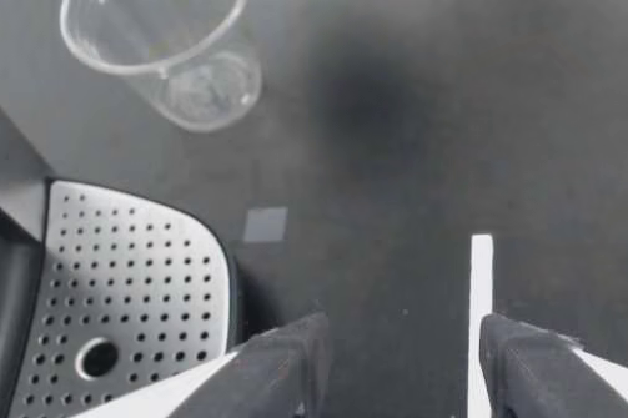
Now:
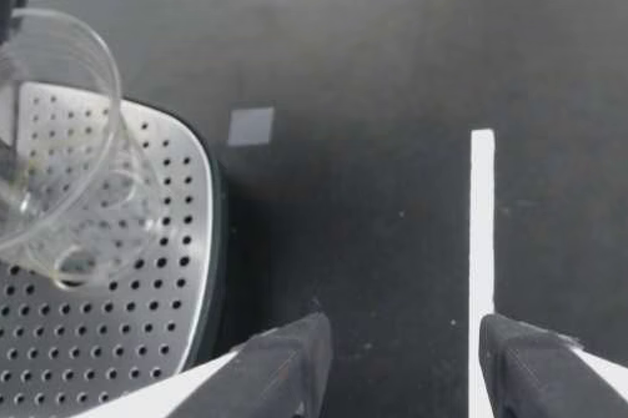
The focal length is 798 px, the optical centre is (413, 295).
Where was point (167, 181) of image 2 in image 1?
[188, 279]
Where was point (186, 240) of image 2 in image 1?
[204, 335]
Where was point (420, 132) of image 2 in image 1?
[423, 235]
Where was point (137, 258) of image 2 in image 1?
[157, 352]
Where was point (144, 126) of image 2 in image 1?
[167, 226]
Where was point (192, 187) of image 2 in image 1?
[211, 285]
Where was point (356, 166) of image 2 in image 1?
[363, 266]
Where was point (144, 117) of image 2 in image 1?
[167, 218]
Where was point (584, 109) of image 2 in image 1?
[577, 217]
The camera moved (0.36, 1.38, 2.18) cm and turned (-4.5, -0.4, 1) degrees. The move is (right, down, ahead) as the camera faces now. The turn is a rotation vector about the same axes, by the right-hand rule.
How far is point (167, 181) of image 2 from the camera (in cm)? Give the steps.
Same point in image 1: (188, 279)
Lens distortion: small
Corrected for the turn = (188, 279) rotated by (4.5, 0.4, -1) degrees = (192, 220)
Shift in y = 220 - 181 = 39 px
Pixels from centre = 220 - 295 = -75 px
Depth = (focal length · move down - pixels from centre · move ahead) / shift = (798 · 1.38 - (-75) · 2.18) / 39 = (1101.24 - (-163.5)) / 39 = 1264.74 / 39 = 32.4 cm
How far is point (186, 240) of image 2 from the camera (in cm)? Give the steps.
Same point in image 1: (204, 335)
Lens distortion: small
Corrected for the turn = (204, 335) rotated by (4.5, 0.4, -1) degrees = (210, 276)
Shift in y = 276 - 240 = 36 px
Pixels from centre = 276 - 295 = -19 px
Depth = (focal length · move down - pixels from centre · move ahead) / shift = (798 · 1.38 - (-19) · 2.18) / 36 = (1101.24 - (-41.42)) / 36 = 1142.66 / 36 = 31.7 cm
